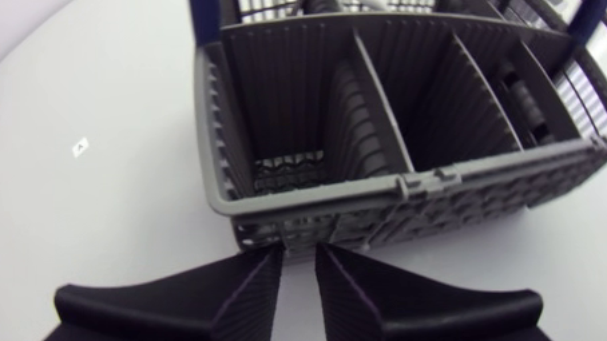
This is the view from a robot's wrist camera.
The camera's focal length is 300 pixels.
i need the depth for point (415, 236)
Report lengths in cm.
17.7

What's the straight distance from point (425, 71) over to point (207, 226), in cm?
17.0

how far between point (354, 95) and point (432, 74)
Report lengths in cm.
6.7

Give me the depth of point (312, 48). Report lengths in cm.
14.2

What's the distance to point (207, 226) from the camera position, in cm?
19.3

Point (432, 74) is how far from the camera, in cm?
16.7

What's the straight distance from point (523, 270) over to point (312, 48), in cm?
21.4

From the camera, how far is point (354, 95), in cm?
13.8

